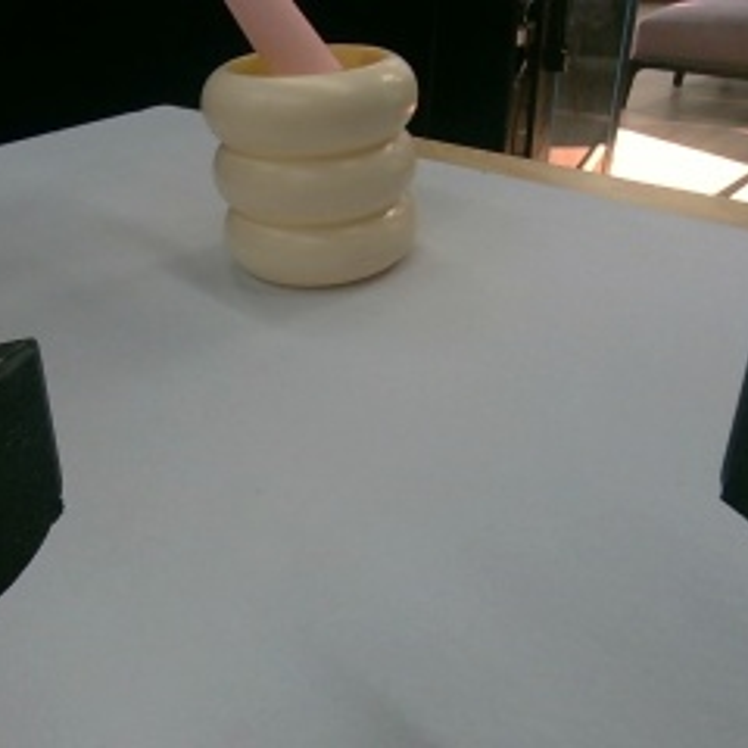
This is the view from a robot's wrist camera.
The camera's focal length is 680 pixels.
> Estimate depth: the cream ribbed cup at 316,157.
around 30.1 centimetres
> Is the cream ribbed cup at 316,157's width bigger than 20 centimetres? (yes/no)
no
